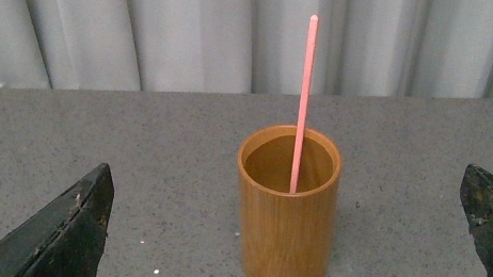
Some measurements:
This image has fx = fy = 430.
how do i move the hand so it points straight at the smooth orange-brown bamboo cylinder holder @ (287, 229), left/right and up/down
1) 24 mm to the left, 186 mm down 2) 24 mm to the right, 186 mm up 3) 24 mm to the right, 186 mm down 4) 24 mm to the left, 186 mm up
3
Question for the scene: gripper goes 260 mm ahead in its facing direction — is the smooth orange-brown bamboo cylinder holder still beyond it?
1) No 2) Yes
1
